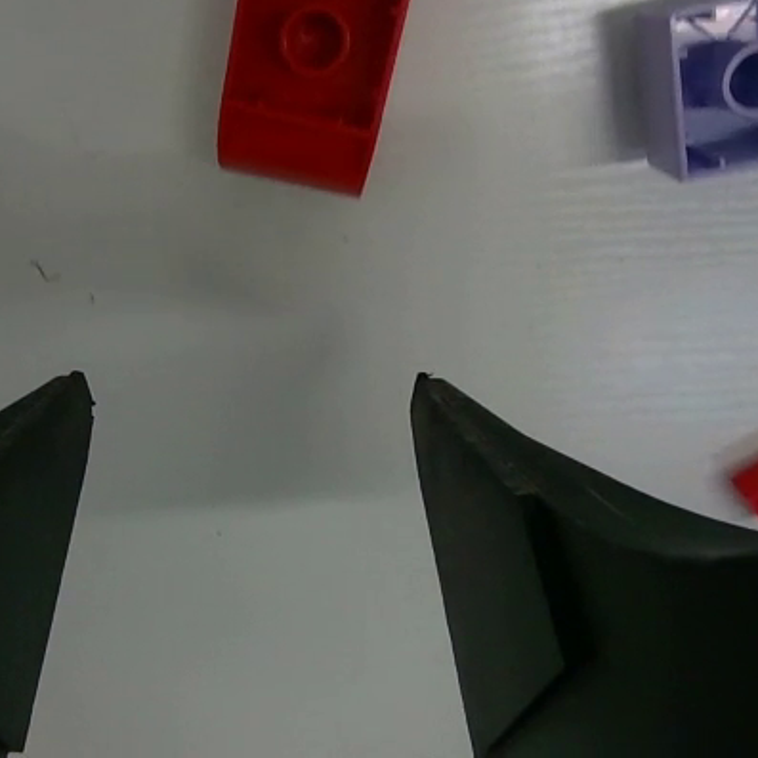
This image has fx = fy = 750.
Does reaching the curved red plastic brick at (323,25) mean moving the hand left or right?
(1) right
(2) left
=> 1
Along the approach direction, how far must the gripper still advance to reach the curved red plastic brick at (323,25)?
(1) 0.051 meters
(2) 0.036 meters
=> 1
